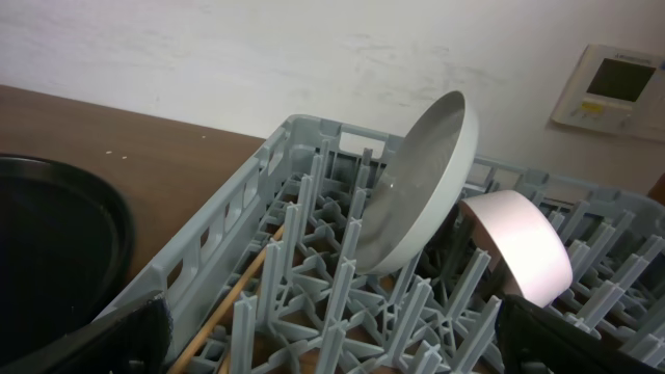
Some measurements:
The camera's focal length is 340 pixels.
Input: how far in front of the tool tip is the round black tray located at <65, 217>, along the approach
Output: About 23.2 centimeters
Input: Compared with the jaws, is the round black tray located at <65, 217> on the left or the right?
Output: Left
